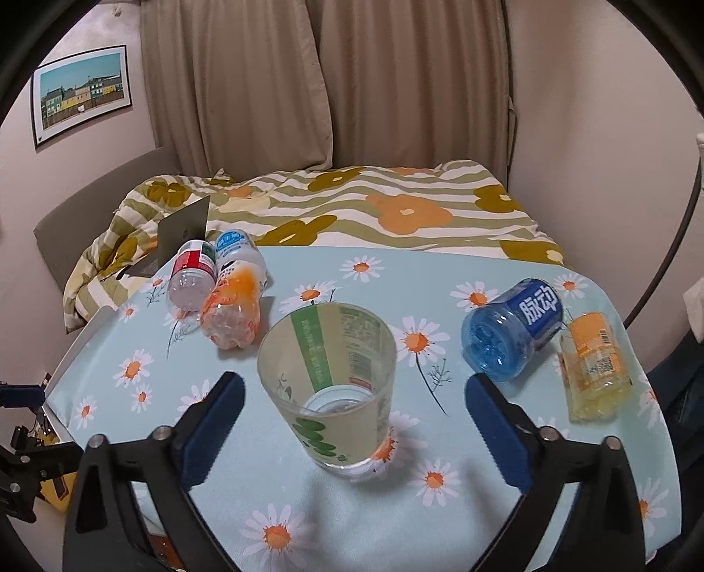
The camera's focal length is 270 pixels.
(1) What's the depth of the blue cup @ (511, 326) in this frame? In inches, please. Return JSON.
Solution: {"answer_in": 6.8}
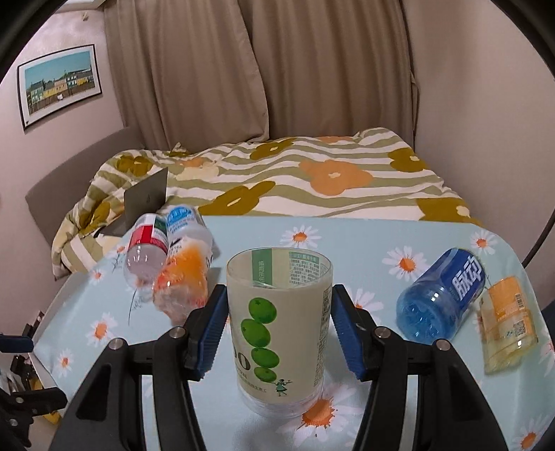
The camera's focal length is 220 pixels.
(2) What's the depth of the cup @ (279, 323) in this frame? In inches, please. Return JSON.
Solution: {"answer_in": 3.6}
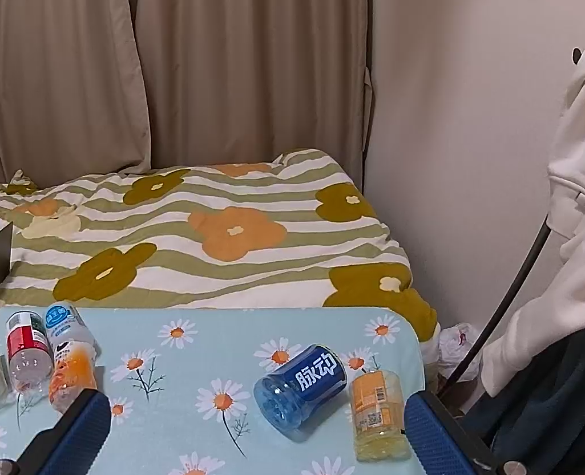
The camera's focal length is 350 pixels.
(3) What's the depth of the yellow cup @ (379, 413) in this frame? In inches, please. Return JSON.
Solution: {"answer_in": 11.9}
